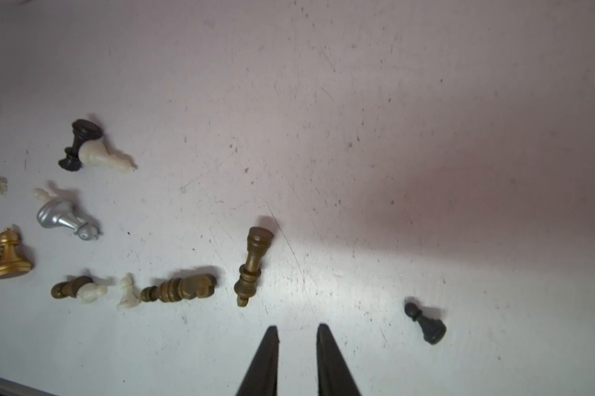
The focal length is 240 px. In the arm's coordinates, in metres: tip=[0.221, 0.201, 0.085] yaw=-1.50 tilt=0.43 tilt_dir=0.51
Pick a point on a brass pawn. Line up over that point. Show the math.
Brass pawn: at (194, 287)
Spot straight below the gripper: (322, 268)
Error right in the picture ≈ -0.094 m
Error up in the picture ≈ -0.015 m
Picture right, in the arm's axes = (cos(yaw), sin(yaw)) = (cos(-1.50), sin(-1.50)) = (0.071, -0.997)
Picture up, in the arm's axes = (-sin(yaw), cos(yaw)) = (0.997, 0.071)
Move = error right · picture right + error up · picture up = -0.094 · (0.071, -0.997) + (-0.015) · (0.997, 0.071) = (-0.022, 0.093) m
Target = tip + move = (0.221, 0.201) + (-0.022, 0.093) = (0.199, 0.294) m
Length of the move = √((-0.022)² + 0.093²) = 0.096 m
Lined up before the move (within 0.02 m)? 0.096 ≥ 0.02, so no
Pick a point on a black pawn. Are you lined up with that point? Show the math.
Black pawn: at (433, 327)
Spot straight below the gripper: (322, 268)
Error right in the picture ≈ 0.073 m
Error up in the picture ≈ -0.028 m
Picture right, in the arm's axes = (cos(yaw), sin(yaw)) = (cos(-1.50), sin(-1.50)) = (0.071, -0.997)
Picture up, in the arm's axes = (-sin(yaw), cos(yaw)) = (0.997, 0.071)
Move = error right · picture right + error up · picture up = 0.073 · (0.071, -0.997) + (-0.028) · (0.997, 0.071) = (-0.023, -0.075) m
Target = tip + move = (0.221, 0.201) + (-0.023, -0.075) = (0.198, 0.126) m
Length of the move = √((-0.023)² + (-0.075)²) = 0.078 m
Lined up (within 0.02 m)? 0.078 ≥ 0.02, so no
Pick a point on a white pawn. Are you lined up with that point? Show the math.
White pawn: at (129, 302)
Spot straight below the gripper: (322, 268)
Error right in the picture ≈ -0.158 m
Error up in the picture ≈ -0.035 m
Picture right, in the arm's axes = (cos(yaw), sin(yaw)) = (cos(-1.50), sin(-1.50)) = (0.071, -0.997)
Picture up, in the arm's axes = (-sin(yaw), cos(yaw)) = (0.997, 0.071)
Move = error right · picture right + error up · picture up = -0.158 · (0.071, -0.997) + (-0.035) · (0.997, 0.071) = (-0.046, 0.155) m
Target = tip + move = (0.221, 0.201) + (-0.046, 0.155) = (0.175, 0.356) m
Length of the move = √((-0.046)² + 0.155²) = 0.162 m
Lined up (within 0.02 m)? 0.162 ≥ 0.02, so no
